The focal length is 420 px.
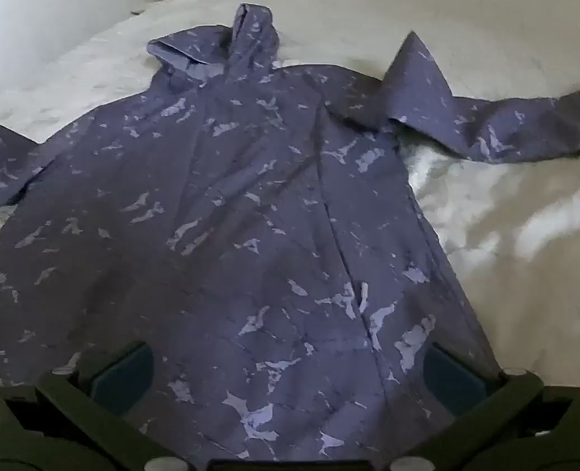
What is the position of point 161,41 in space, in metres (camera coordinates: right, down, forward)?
(-0.211, -0.323, 0.608)

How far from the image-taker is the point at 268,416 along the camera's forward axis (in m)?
0.215

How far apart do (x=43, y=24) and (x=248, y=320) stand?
5.393 ft

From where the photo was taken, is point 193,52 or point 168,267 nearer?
point 168,267

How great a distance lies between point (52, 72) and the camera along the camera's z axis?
0.745m

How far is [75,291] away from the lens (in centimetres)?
30.2

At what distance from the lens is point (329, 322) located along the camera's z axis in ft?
0.844

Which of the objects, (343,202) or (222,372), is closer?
(222,372)

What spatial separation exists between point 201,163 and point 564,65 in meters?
0.582

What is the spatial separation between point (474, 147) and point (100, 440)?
393 mm

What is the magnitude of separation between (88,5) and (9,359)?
1.675 metres

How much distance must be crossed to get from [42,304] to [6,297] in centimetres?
5.0

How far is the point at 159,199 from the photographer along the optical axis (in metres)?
0.385

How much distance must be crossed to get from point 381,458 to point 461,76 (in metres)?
0.517

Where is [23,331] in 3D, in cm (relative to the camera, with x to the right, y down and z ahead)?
(-21.4, 7.4, 27.5)

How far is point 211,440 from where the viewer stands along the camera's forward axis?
0.207 m

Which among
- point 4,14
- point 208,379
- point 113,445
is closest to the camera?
point 113,445

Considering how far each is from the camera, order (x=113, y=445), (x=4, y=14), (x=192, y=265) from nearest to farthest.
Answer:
(x=113, y=445), (x=192, y=265), (x=4, y=14)

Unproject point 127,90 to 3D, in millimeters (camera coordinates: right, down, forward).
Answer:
(-262, -238, 608)

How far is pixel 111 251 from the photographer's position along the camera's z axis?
1.103ft

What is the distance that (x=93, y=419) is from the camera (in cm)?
6.8

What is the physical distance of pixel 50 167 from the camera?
17.60 inches
